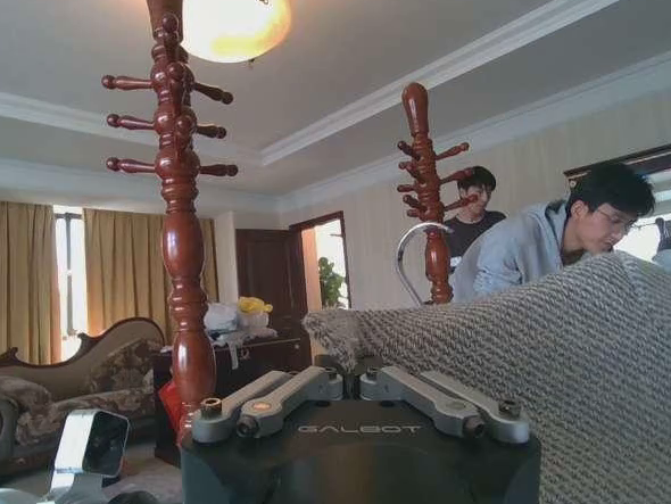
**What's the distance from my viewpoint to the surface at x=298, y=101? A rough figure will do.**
About 349 cm.

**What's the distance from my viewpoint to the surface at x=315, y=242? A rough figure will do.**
About 565 cm.

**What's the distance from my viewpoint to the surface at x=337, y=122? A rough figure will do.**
About 378 cm.

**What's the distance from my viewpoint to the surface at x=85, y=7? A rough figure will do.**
About 224 cm.

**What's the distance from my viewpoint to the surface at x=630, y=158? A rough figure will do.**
About 313 cm.

